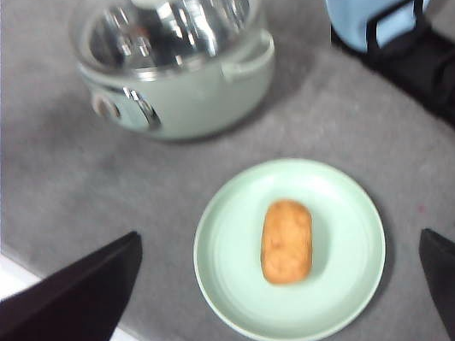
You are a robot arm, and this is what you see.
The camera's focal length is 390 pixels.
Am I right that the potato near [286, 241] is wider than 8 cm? No.
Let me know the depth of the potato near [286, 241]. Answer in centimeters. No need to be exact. 38
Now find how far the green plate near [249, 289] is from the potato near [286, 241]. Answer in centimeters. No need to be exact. 7
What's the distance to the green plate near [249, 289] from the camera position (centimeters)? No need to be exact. 40
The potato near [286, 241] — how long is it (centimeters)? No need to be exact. 9
